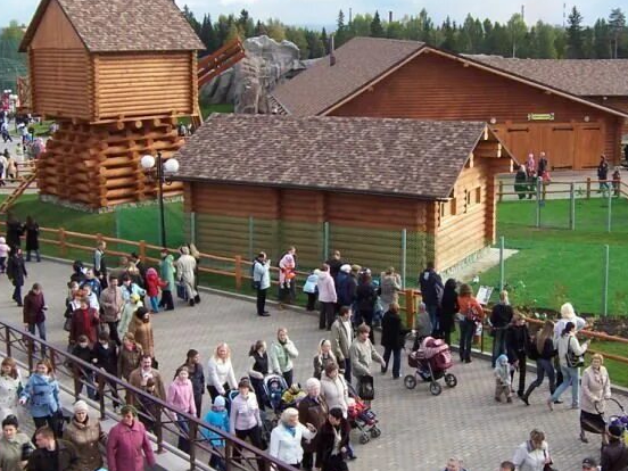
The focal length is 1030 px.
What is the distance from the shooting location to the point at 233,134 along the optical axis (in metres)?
28.7

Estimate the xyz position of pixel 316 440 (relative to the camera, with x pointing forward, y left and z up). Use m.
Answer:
(13.59, -0.04, -2.69)

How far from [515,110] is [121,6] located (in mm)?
19612

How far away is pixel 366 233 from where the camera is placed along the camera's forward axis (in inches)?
1003

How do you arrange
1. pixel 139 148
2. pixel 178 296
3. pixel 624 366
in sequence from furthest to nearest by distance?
pixel 139 148 → pixel 178 296 → pixel 624 366

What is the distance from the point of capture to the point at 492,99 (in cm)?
4687

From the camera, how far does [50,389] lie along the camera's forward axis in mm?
13993

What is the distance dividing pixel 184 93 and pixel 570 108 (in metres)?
19.6

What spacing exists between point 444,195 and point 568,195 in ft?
60.4

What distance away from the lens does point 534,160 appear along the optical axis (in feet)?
152

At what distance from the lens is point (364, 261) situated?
84.2ft

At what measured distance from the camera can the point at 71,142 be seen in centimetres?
3727

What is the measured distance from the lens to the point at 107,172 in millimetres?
36018

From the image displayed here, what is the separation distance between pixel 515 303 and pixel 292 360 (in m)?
7.20

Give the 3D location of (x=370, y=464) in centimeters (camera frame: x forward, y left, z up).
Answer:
(1528, -83, -338)

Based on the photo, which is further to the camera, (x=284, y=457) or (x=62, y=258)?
(x=62, y=258)

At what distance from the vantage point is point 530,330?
63.8ft

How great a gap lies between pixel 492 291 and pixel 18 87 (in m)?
24.3

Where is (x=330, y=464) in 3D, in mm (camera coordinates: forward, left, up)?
(13396, -215, -2961)

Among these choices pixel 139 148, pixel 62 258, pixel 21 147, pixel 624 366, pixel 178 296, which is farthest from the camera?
pixel 21 147

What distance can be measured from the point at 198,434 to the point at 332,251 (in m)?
12.1

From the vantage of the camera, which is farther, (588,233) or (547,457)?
(588,233)

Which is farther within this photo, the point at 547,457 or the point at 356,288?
the point at 356,288
